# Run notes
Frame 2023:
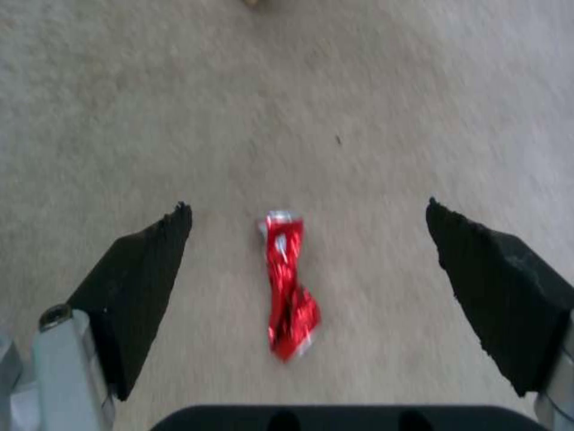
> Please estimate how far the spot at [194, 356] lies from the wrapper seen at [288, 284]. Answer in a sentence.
Between the spot at [194, 356] and the wrapper seen at [288, 284], the distance is 10.2 cm.
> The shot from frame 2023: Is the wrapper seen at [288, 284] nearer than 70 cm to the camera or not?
Yes
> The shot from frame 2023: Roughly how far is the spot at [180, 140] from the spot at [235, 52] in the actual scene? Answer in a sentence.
In the real scene, the spot at [180, 140] and the spot at [235, 52] are separated by 11.3 cm, point to point.
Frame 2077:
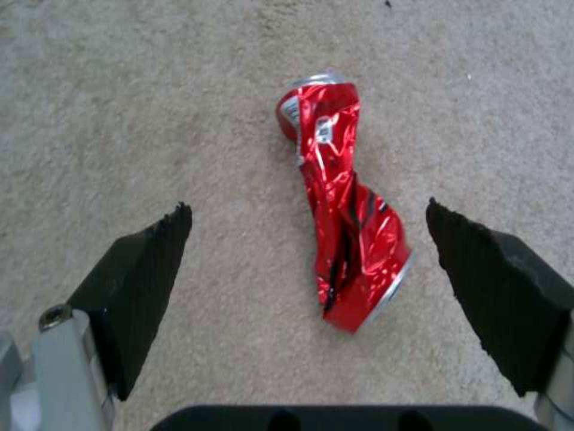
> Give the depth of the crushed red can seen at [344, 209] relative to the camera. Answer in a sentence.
The depth of the crushed red can seen at [344, 209] is 17.0 cm.
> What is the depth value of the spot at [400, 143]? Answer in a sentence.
The spot at [400, 143] lies at roughly 23.9 cm from the camera.
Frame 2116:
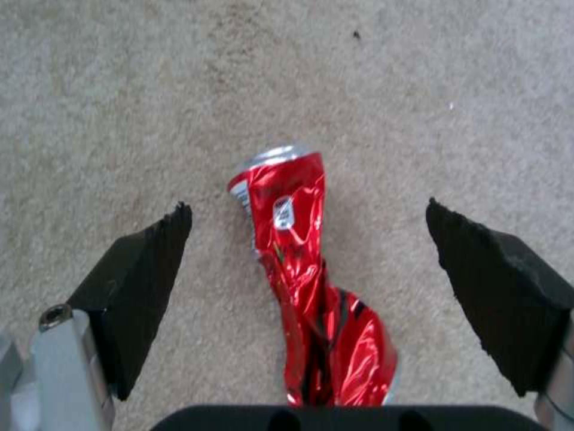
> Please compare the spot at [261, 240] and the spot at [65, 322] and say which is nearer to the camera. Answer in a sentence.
Between the spot at [261, 240] and the spot at [65, 322], the one closer to the camera is the spot at [65, 322].
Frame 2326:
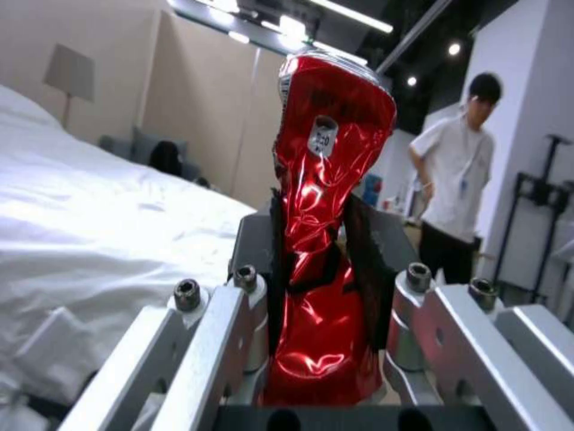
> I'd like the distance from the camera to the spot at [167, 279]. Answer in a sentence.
From the viewpoint of this photo, the spot at [167, 279] is 53.7 cm away.
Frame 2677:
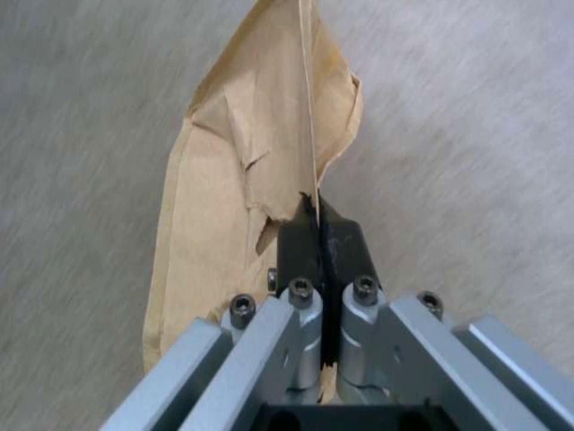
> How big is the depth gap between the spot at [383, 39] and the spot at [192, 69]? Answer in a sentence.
The distance from the camera to the spot at [383, 39] exceeds that to the spot at [192, 69] by 6.4 cm.
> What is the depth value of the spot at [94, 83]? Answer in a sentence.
The spot at [94, 83] has a depth from the camera of 22.9 cm.
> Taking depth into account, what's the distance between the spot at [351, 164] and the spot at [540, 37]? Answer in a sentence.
As the crow flies, the spot at [351, 164] to the spot at [540, 37] is 31.1 cm.
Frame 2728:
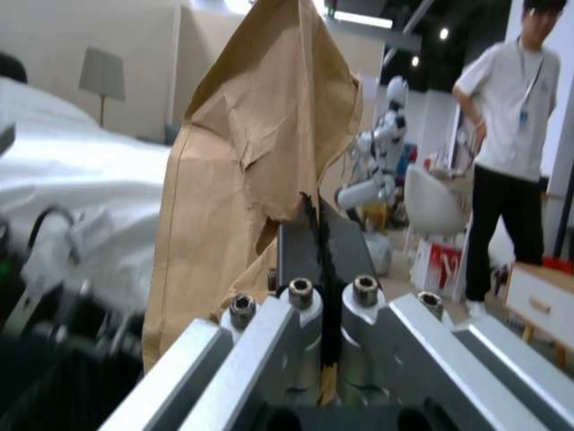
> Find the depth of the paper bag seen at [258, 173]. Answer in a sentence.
In this image, the depth of the paper bag seen at [258, 173] is roughly 14.8 cm.
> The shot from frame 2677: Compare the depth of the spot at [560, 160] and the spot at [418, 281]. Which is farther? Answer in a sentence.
Of the spot at [560, 160] and the spot at [418, 281], the camera is farther from the spot at [560, 160].
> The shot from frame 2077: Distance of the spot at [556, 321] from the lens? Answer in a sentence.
Relative to the camera, the spot at [556, 321] sits at a depth of 7.1 cm.
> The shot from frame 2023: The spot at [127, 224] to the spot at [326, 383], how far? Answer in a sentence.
distance from the spot at [127, 224] to the spot at [326, 383] is roughly 22.9 cm
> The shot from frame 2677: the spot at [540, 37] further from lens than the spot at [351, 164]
Yes
